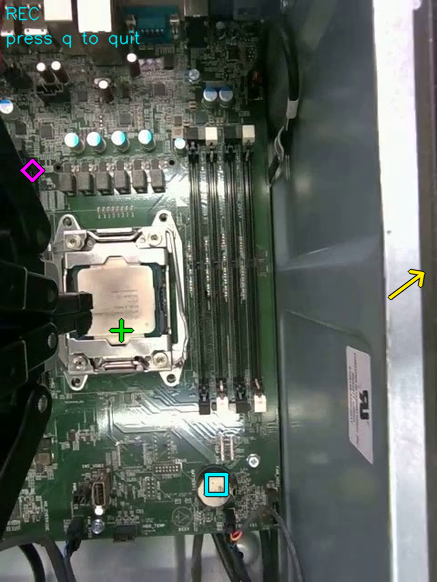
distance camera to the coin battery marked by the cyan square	209 millimeters
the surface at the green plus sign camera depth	204 millimeters
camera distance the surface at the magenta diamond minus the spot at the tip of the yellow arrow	144 millimeters
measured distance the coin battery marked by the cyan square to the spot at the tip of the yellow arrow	190 millimeters
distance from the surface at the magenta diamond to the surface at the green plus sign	106 millimeters
